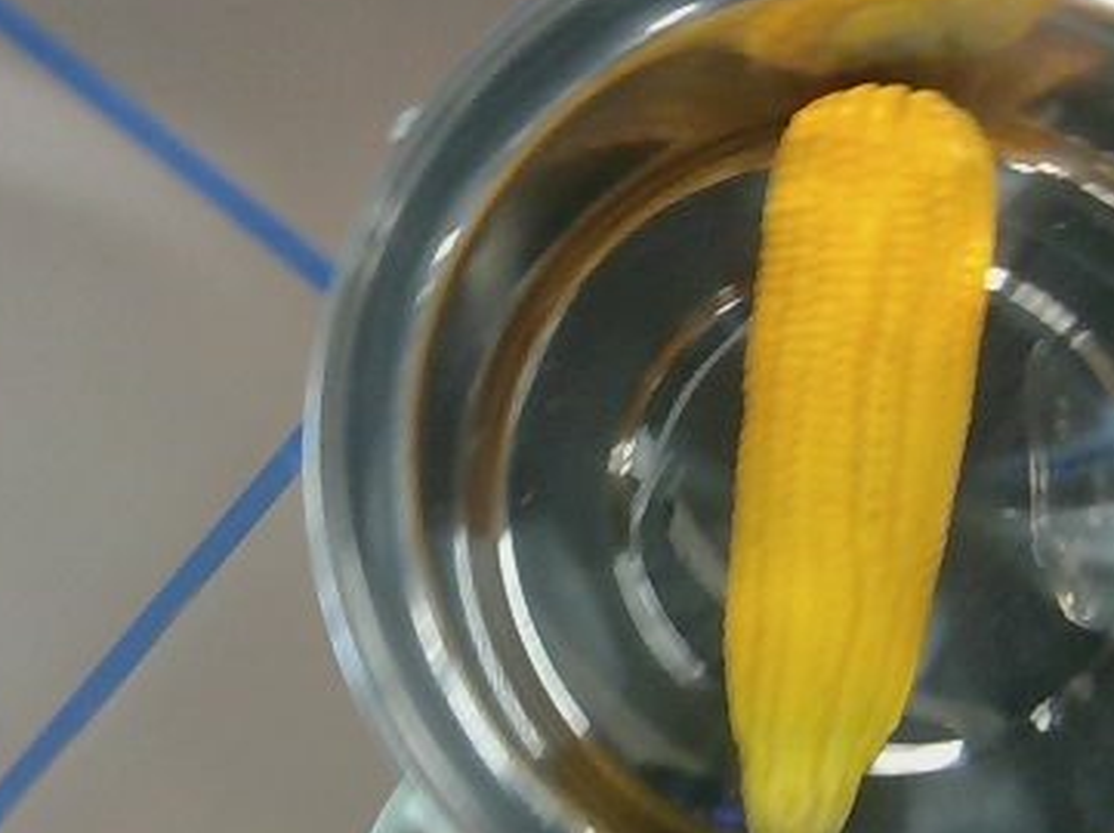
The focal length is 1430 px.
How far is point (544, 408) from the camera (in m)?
0.360
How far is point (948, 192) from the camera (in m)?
0.308
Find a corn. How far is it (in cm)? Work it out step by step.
Pixel: (884, 180)
Edges: (737, 470), (952, 498)
Apparent size = sqrt((952 - 737)^2 + (498 - 470)^2) = 217 px
Real size ≈ 4.6 cm
Distance = focal length * real size / apparent size = 1430 * 4.6 / 217 = 30.3 cm
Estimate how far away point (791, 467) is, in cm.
30.7
